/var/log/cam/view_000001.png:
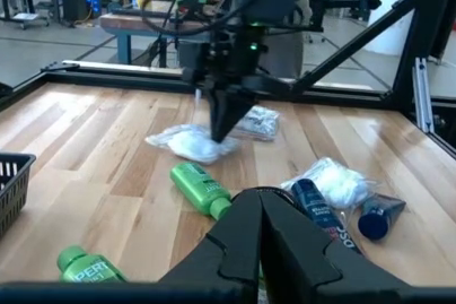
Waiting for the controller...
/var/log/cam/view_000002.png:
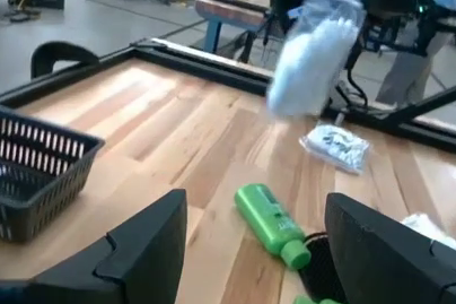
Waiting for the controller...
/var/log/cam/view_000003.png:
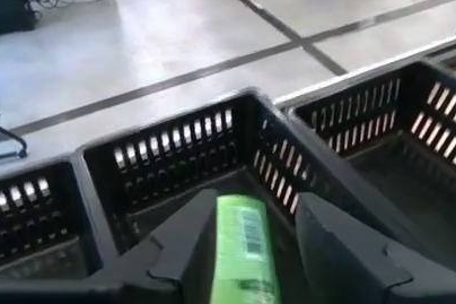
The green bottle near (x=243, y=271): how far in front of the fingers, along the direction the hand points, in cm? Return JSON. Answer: {"value_cm": 4.4}
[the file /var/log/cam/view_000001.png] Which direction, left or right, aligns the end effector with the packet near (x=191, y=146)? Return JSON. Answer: {"value": "left"}
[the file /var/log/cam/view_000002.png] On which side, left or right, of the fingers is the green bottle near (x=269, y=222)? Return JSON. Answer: {"value": "right"}
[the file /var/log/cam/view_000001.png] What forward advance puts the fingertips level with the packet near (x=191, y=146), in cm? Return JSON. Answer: {"value_cm": 37.5}
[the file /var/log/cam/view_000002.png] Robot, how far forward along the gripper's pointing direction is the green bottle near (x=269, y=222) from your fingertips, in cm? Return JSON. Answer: {"value_cm": 19.7}
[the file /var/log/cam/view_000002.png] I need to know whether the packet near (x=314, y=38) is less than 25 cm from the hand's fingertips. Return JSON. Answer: {"value": true}
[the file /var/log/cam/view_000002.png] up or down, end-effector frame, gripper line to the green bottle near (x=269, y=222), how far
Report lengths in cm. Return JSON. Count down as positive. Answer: {"down_cm": 12.1}
